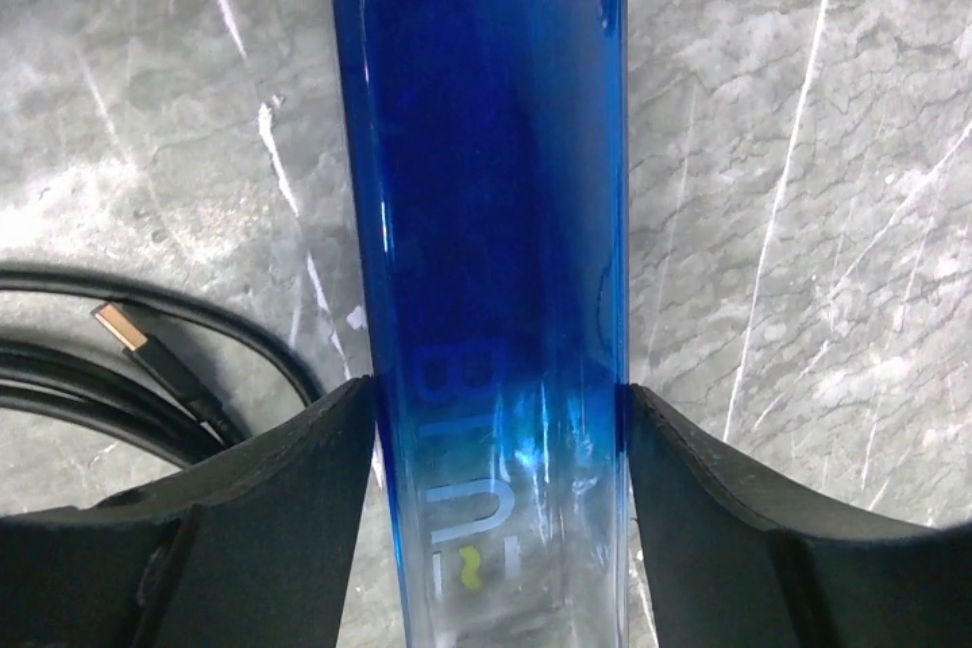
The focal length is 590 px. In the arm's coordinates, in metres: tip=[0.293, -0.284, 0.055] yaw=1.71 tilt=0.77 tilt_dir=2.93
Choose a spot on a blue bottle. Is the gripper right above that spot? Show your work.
Blue bottle: at (485, 93)
Spot straight below the gripper: (503, 394)
Error right in the picture ≈ -0.005 m
Error up in the picture ≈ 0.073 m
Picture right, in the arm's axes = (cos(yaw), sin(yaw)) = (cos(1.71), sin(1.71)) = (-0.139, 0.990)
Picture up, in the arm's axes = (-sin(yaw), cos(yaw)) = (-0.990, -0.139)
Move = error right · picture right + error up · picture up = -0.005 · (-0.139, 0.990) + 0.073 · (-0.990, -0.139) = (-0.072, -0.015) m
Target = tip + move = (0.293, -0.284) + (-0.072, -0.015) = (0.221, -0.299) m
Distance to move = √((-0.072)² + (-0.015)²) = 0.074 m
Lined up (within 0.02 m)? 0.074 ≥ 0.02, so no
